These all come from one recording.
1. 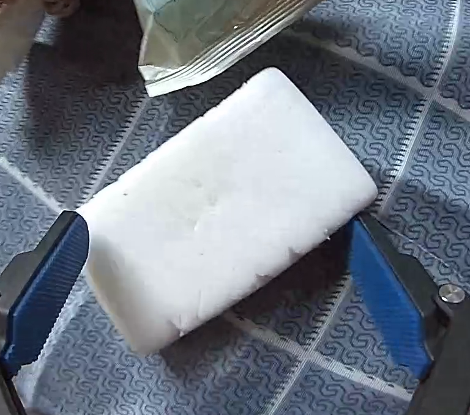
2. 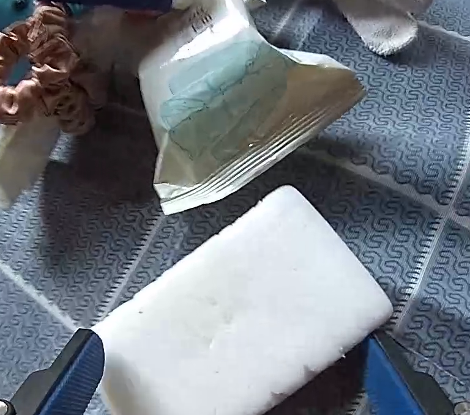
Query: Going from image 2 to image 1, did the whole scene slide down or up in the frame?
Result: Up.
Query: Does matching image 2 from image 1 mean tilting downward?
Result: No.
